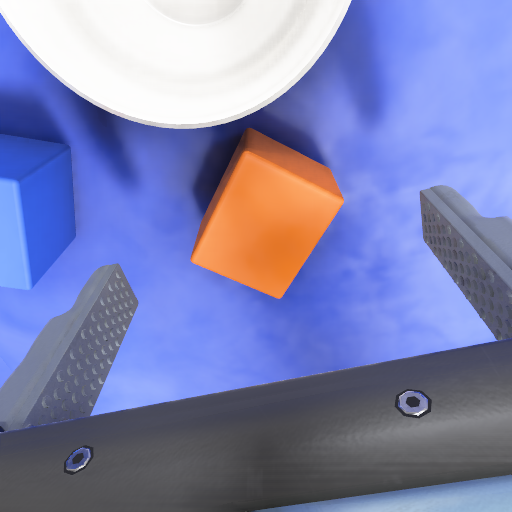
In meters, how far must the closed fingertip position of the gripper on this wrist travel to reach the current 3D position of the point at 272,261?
0.024

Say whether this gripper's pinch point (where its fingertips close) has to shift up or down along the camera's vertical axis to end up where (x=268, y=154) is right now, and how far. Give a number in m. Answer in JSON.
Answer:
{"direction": "up", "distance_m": 0.038}

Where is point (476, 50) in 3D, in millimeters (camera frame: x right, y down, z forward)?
(91, -85, 170)

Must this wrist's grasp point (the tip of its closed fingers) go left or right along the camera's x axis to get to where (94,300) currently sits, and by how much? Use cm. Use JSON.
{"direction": "left", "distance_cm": 5.7}

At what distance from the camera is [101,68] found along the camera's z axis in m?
0.139

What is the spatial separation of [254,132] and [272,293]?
72 millimetres

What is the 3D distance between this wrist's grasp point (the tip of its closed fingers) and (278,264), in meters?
0.025

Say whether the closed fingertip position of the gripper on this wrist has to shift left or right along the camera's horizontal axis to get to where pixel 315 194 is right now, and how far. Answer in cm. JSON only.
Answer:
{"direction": "right", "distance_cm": 1.9}

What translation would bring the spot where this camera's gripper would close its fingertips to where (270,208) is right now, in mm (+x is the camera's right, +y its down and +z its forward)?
(1, -17, 11)

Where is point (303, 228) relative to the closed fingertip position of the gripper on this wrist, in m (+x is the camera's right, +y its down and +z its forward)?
(0.015, -0.009, 0.015)

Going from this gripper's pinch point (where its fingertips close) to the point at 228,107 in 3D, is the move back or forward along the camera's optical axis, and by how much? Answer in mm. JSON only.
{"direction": "back", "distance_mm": 20}

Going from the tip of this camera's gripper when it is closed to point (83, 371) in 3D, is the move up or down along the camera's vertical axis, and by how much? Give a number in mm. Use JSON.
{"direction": "down", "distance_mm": 35}

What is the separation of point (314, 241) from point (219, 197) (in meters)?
0.043

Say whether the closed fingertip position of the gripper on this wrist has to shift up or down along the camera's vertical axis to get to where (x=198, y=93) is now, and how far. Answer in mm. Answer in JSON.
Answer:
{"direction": "up", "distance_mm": 56}

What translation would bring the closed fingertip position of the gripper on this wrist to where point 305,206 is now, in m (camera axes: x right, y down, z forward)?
(0.015, -0.018, 0.010)

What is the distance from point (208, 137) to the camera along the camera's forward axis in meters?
0.190

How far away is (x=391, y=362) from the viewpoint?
0.207 ft

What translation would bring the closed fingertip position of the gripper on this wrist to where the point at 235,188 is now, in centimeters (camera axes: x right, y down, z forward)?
(-1.2, -2.4, 0.7)

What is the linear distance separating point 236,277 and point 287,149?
0.062 m

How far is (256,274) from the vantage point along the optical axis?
7.06 inches
